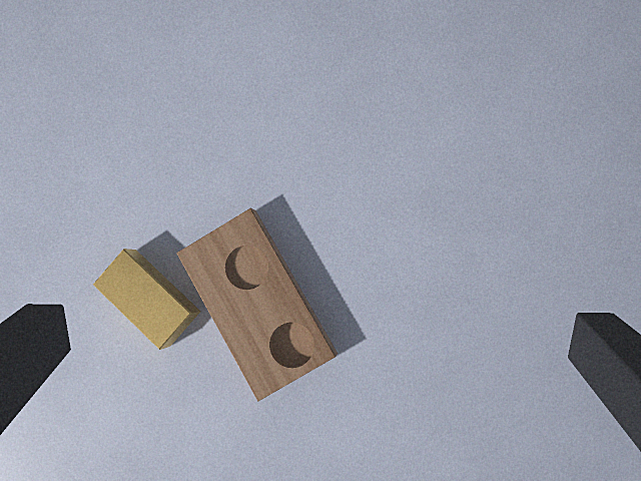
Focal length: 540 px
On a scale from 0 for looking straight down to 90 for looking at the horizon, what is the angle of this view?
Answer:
8°.
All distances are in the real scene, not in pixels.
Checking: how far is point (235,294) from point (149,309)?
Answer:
5.5 cm.
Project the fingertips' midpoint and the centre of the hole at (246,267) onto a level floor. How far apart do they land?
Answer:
7.5 cm.
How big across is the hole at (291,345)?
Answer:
2.8 cm.
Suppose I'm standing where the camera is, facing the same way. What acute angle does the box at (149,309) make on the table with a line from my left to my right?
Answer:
42°.
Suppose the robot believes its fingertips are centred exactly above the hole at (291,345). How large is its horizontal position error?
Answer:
5.5 cm.
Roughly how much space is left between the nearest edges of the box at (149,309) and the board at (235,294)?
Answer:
0.9 cm.
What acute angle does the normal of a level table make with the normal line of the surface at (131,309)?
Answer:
0°.
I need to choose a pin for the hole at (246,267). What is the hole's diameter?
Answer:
2.8 cm.
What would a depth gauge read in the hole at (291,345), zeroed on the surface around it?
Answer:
0.9 cm.
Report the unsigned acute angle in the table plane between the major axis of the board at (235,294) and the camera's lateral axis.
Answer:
60°.
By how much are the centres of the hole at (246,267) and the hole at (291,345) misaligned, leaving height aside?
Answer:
5.5 cm.
